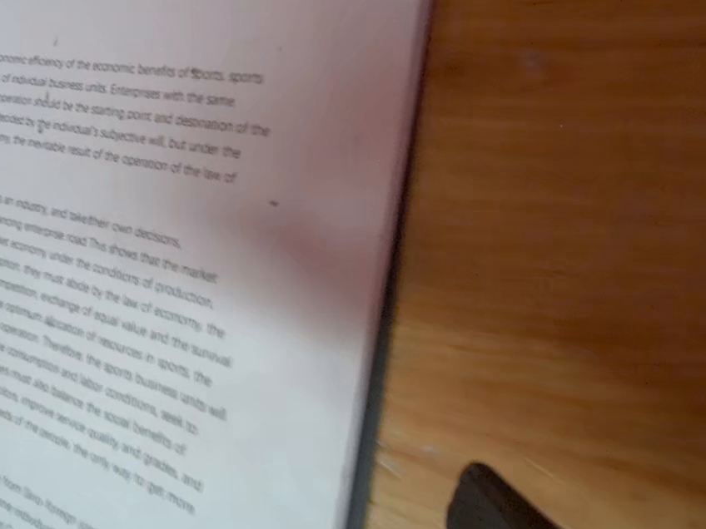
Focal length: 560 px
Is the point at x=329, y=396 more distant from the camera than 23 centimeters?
no
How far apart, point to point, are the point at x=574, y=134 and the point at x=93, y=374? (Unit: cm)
13.9 centimeters
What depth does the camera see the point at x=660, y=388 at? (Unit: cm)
14.2 centimeters
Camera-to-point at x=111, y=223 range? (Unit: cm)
15.7 centimeters
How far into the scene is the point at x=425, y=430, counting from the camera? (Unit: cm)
15.0 centimeters
